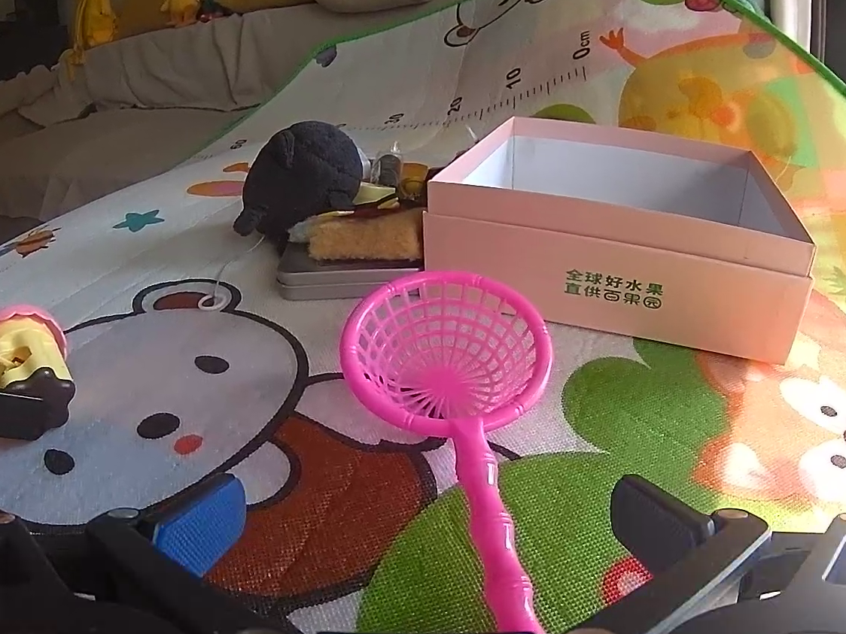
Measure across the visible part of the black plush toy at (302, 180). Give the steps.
Real span ≈ 8.6 cm
Endpoints: (281, 245), (322, 121)
Span in the image = √((322 - 281)² + (245 - 121)²) = 131 px
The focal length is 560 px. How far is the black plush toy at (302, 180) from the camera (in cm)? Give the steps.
Distance = focal length · real span / span in the image = 560 · 8.6 / 131 = 36.8 cm
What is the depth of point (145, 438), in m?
0.219
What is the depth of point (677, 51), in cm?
48.7
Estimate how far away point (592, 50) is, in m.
0.554
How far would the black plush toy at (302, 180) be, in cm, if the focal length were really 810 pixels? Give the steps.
Distance = focal length · real span / span in the image = 810 · 8.6 / 131 = 53.2 cm
